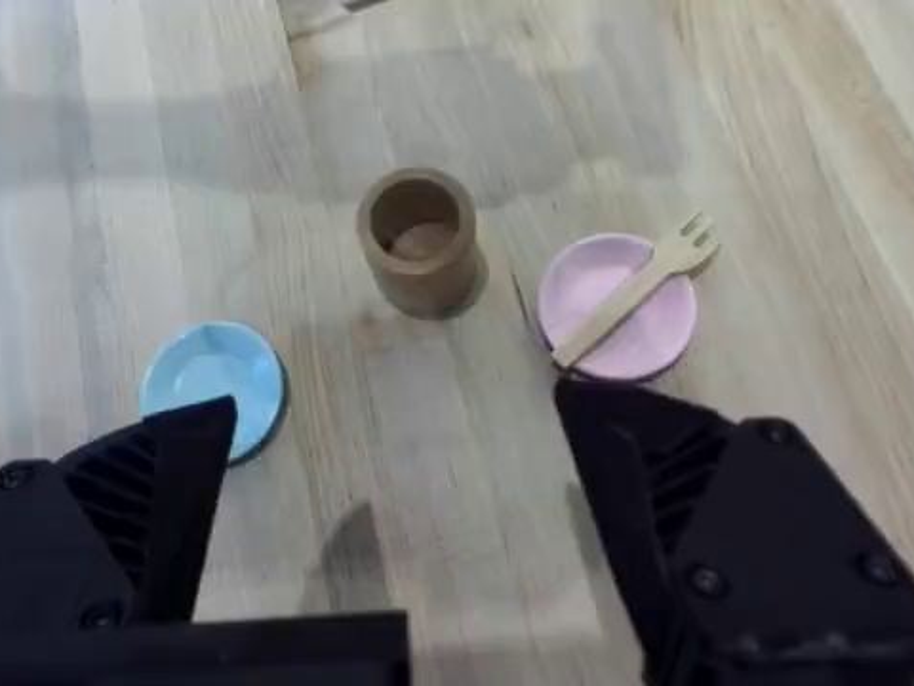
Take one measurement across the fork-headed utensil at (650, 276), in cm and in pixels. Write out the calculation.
Real size ≈ 10.4 cm
Edges: (553, 349), (712, 231)
Size in the image = sqrt((712 - 553)^2 + (349 - 231)^2) = 198 px
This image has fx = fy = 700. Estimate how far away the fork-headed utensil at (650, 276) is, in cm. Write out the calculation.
Depth = focal length * real size / size in the image = 700 * 10.4 / 198 = 36.8 cm
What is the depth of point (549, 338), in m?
0.36
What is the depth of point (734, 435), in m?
0.14
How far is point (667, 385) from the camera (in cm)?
35.6
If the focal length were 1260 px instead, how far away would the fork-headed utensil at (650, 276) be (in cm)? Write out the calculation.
Depth = focal length * real size / size in the image = 1260 * 10.4 / 198 = 66.2 cm
